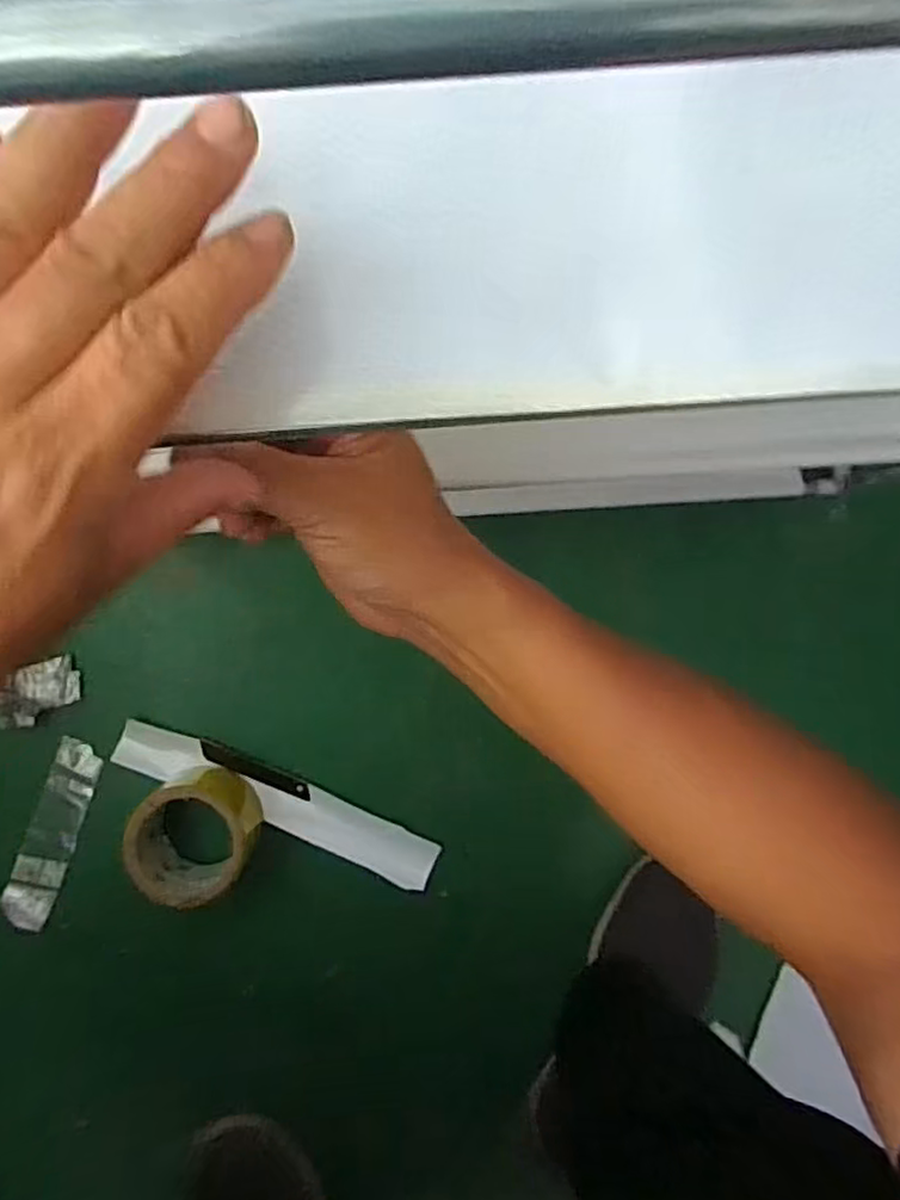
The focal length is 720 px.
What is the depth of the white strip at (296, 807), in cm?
61.0
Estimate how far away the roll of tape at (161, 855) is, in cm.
57.9
